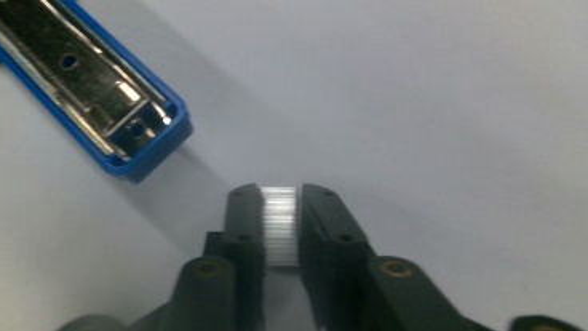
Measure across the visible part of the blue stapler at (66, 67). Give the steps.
Physical size ≈ 2.4 cm
Edges: (37, 97), (104, 30)
Size in the image = √((104 − 37)² + (97 − 30)²) = 95 px
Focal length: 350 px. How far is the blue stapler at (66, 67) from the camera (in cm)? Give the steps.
Distance from the camera = focal length × physical size ÷ size in the image = 350 × 2.4 ÷ 95 = 8.8 cm
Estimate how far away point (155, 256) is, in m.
0.113
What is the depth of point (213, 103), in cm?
12.2
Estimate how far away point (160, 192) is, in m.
0.117
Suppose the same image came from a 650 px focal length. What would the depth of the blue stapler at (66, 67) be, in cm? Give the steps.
Distance from the camera = focal length × physical size ÷ size in the image = 650 × 2.4 ÷ 95 = 16.4 cm
